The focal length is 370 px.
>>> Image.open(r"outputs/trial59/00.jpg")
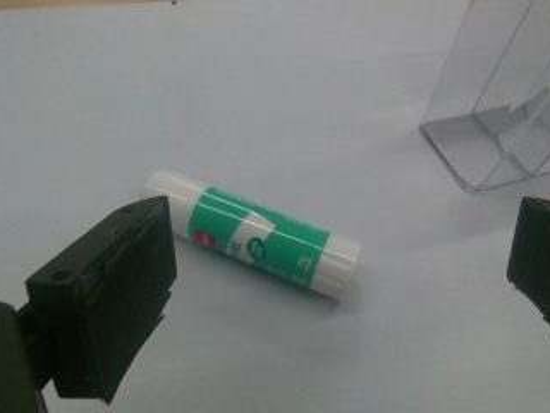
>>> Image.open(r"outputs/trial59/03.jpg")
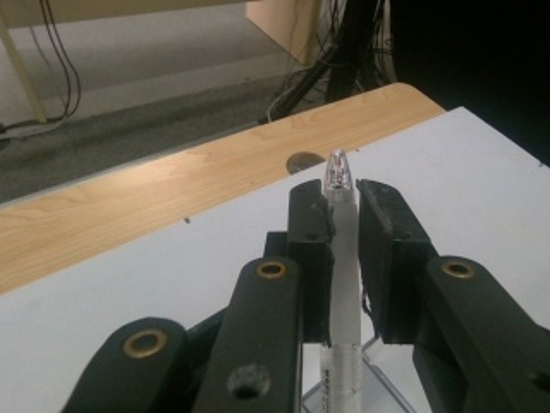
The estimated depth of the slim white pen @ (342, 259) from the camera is 0.100 m.
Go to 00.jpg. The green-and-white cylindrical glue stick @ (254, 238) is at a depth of 0.153 m.
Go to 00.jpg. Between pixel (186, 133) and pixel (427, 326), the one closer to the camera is pixel (427, 326).
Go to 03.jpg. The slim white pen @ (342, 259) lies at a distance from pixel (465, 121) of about 0.453 m.
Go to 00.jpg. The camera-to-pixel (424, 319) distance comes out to 0.156 m.
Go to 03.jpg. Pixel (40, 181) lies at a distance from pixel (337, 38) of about 1.170 m.
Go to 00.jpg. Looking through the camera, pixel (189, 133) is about 0.222 m away.
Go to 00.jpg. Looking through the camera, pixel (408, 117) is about 0.234 m away.
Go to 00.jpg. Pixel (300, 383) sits 0.142 m from the camera.
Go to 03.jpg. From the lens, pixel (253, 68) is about 1.823 m away.
